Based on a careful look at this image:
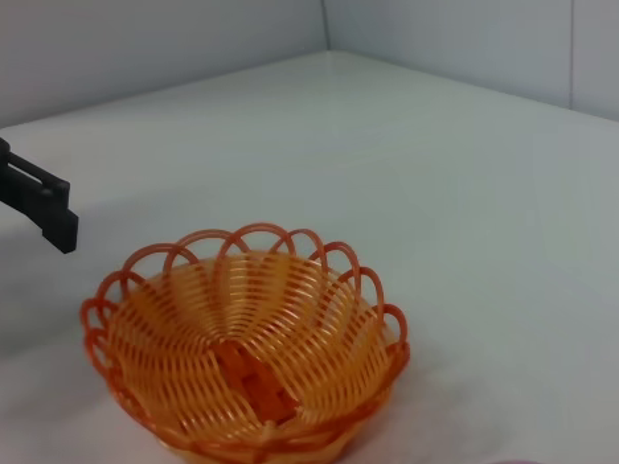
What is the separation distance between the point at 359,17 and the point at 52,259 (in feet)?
1.755

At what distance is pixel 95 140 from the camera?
766mm

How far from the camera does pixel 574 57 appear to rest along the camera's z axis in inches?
26.27

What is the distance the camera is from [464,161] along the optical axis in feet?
1.944

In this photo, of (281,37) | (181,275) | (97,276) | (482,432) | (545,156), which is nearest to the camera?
(482,432)

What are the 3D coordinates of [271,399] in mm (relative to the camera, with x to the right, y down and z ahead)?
(-16, 72, 346)

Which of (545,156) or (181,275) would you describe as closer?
(181,275)

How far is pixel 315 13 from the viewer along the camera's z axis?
991mm

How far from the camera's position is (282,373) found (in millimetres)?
363

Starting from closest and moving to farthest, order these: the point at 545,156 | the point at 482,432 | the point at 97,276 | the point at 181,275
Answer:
1. the point at 482,432
2. the point at 181,275
3. the point at 97,276
4. the point at 545,156

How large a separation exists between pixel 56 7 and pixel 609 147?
0.579 m

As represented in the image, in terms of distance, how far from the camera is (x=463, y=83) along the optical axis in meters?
0.789

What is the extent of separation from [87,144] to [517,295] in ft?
1.572

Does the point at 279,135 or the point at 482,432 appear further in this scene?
the point at 279,135

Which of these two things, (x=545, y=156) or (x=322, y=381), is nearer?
(x=322, y=381)

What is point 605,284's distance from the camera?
16.00 inches

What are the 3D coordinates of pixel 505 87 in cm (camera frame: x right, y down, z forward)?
(18.5, -13.6, 75.0)

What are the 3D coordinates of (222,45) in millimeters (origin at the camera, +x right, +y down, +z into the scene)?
(-100, -217, 946)

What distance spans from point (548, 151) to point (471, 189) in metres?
0.087

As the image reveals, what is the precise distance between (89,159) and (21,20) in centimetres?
22.5

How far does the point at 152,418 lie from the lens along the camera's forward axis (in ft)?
1.019

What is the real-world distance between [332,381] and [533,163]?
292mm

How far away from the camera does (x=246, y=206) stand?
0.568 meters
